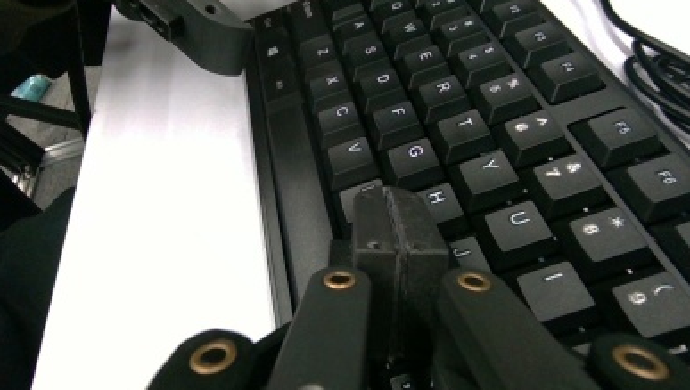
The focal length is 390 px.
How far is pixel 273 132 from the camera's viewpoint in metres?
0.151

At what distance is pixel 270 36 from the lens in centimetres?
18.4

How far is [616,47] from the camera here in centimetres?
15.9

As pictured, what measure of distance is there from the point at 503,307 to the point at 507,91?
94mm

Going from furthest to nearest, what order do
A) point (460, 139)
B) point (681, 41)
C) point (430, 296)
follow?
point (681, 41) → point (460, 139) → point (430, 296)

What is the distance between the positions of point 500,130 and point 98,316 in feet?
0.516

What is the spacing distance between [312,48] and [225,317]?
0.117 m

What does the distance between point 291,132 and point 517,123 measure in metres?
0.080

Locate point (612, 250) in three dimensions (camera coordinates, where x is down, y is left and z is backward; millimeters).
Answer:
(14, -68, -98)

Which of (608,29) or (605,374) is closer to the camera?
(605,374)

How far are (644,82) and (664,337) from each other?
0.316 ft

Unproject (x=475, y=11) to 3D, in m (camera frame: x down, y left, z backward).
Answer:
(-0.079, -0.056, -0.164)

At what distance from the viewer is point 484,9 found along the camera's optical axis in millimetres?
161

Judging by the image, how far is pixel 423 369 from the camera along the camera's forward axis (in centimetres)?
8.0

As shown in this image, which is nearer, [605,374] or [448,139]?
[605,374]

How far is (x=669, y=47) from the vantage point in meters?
0.141

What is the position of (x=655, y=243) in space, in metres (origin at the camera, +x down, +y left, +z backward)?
(0.012, -0.080, -0.099)

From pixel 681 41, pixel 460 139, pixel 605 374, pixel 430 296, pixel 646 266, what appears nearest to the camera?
pixel 605 374

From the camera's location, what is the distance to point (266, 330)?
0.126 m

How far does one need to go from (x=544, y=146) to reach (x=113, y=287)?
0.161m

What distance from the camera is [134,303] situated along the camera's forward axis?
14.3cm

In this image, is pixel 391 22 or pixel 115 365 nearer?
pixel 115 365

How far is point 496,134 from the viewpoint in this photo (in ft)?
0.420
